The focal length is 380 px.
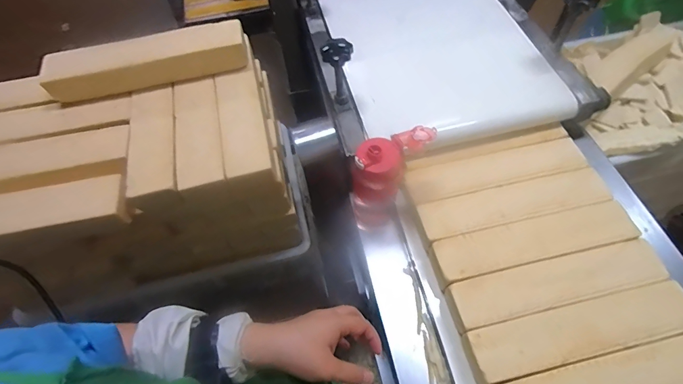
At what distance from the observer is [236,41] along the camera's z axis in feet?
2.272

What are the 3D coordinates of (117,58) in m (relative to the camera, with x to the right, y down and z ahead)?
(-0.398, -0.237, 0.672)

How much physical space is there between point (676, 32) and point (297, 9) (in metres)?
1.024

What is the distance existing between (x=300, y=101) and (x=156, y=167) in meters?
0.599

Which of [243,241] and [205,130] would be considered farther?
[243,241]

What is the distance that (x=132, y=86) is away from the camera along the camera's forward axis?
69.7 cm

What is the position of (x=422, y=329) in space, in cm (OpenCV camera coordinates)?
(13.6, 23.2, 63.9)

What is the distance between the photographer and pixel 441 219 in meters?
0.699

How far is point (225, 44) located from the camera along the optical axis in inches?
27.25

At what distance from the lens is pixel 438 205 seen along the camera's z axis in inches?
27.96

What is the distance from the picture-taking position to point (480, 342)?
58.0 cm

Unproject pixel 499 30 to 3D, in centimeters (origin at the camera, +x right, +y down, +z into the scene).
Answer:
(36.6, -37.6, 87.8)

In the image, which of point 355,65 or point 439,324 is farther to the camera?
point 355,65

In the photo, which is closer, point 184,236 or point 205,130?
point 205,130

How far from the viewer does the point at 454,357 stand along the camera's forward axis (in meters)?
0.607

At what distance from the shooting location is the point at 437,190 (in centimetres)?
72.1

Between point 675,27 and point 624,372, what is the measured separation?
3.195 ft

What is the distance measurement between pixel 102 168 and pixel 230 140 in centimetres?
21.4

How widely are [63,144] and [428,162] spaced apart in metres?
0.663

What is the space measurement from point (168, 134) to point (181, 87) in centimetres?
11.3

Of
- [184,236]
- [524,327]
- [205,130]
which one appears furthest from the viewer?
[184,236]

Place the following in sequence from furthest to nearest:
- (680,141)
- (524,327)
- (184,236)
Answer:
(680,141)
(184,236)
(524,327)

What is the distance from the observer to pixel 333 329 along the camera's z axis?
1.400ft
